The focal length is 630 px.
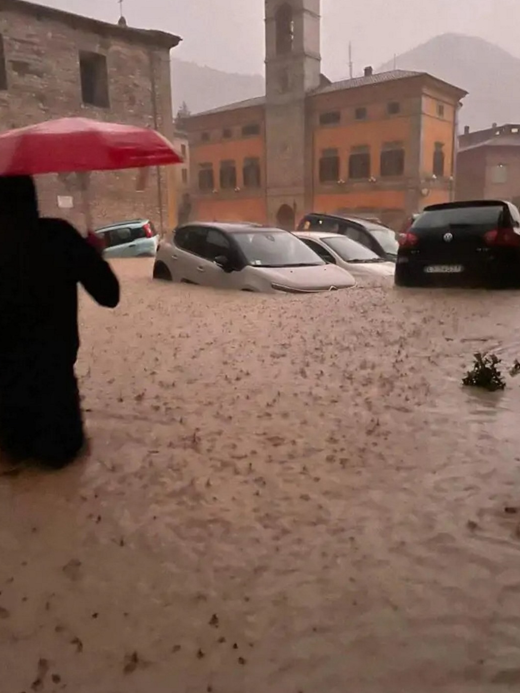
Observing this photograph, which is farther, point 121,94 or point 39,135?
point 121,94

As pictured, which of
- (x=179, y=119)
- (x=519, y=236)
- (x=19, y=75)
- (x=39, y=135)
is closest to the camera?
(x=39, y=135)

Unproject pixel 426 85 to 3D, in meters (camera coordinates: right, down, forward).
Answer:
(7.64, -12.03, 29.36)

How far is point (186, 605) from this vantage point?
2.25 m

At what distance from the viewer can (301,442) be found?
3762 millimetres

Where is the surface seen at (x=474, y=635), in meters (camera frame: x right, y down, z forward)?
(0.71, 0.95, 2.08)

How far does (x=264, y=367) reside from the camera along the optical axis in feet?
17.9

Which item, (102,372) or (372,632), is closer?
(372,632)

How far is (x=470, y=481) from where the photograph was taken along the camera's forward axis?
3167 mm

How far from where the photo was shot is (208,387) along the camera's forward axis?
4898mm

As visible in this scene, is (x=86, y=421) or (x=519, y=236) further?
(x=519, y=236)

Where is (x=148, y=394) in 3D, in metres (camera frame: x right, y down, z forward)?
(-0.84, 0.36, 4.75)

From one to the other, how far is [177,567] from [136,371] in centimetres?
308

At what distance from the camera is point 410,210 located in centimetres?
3045

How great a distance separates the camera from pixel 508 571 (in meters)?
2.42

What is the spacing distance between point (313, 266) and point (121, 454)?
21.7 feet

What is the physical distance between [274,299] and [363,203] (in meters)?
24.6

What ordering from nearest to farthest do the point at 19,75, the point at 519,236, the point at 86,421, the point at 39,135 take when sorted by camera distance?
the point at 39,135, the point at 86,421, the point at 519,236, the point at 19,75

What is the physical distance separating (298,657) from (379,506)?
1.07 metres

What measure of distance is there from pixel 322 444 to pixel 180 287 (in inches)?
261

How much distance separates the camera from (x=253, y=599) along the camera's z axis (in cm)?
228

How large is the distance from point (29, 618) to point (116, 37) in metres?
22.5

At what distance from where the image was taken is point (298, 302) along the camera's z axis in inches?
328
